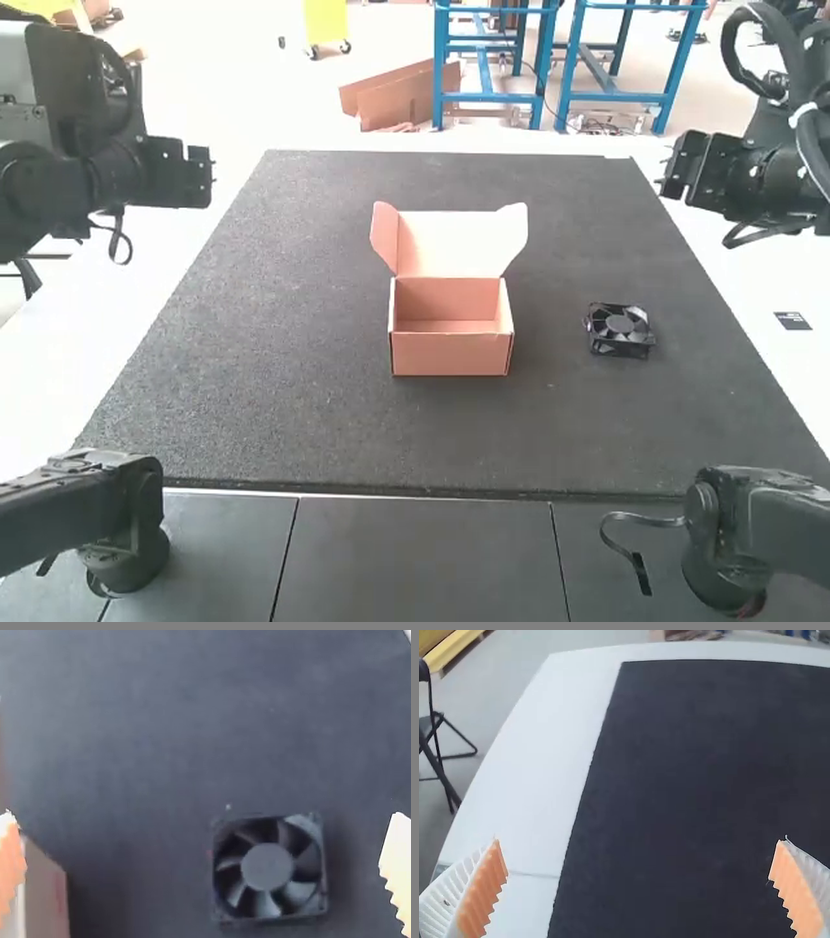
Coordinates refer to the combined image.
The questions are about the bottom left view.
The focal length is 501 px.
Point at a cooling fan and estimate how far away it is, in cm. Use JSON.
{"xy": [270, 867], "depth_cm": 38.9}
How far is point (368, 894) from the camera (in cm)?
38.7
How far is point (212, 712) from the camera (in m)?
0.532
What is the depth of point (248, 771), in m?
0.482
